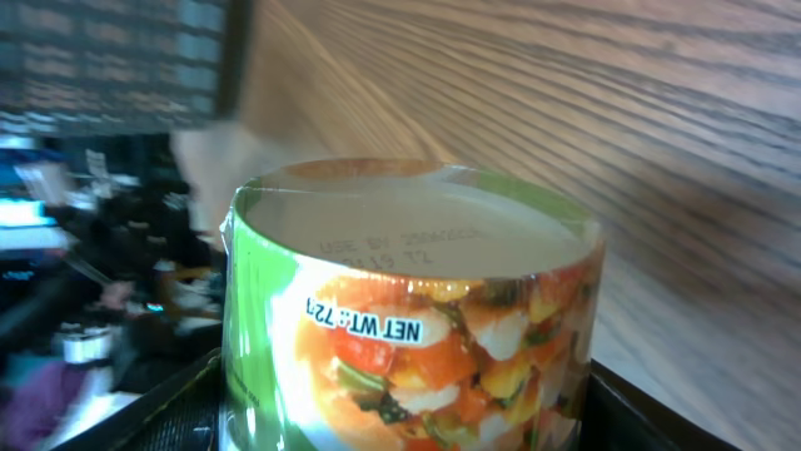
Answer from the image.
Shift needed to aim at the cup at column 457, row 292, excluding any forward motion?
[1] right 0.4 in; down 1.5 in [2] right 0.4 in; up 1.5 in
2
